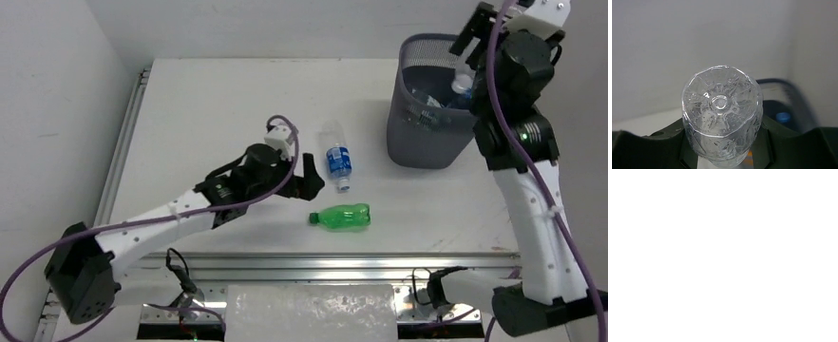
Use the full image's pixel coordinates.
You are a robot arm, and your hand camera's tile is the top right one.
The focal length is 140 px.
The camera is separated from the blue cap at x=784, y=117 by 0.479 m.
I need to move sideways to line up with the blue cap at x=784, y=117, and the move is 0.202 m right.
